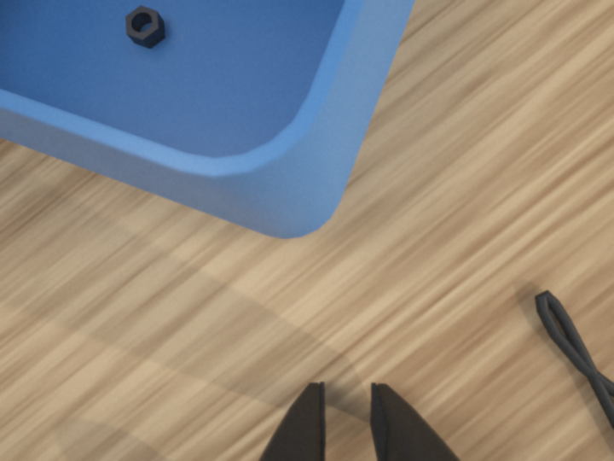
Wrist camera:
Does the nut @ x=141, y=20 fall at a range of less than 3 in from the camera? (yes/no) No
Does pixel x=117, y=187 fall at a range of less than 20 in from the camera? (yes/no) Yes
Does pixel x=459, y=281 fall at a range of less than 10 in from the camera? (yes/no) Yes
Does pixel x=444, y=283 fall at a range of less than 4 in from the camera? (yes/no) No
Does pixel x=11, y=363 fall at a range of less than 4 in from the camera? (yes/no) No
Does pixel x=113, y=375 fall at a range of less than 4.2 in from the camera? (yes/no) No
